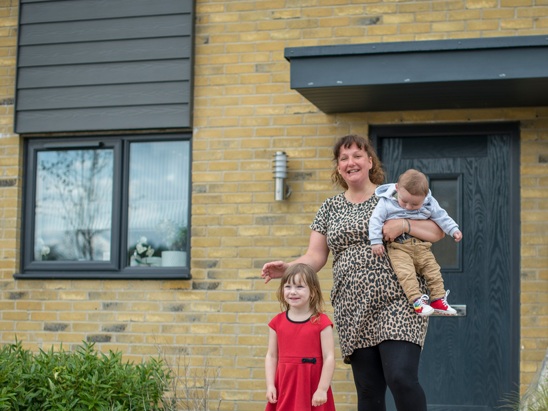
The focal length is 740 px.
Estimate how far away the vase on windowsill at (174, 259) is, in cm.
641.4
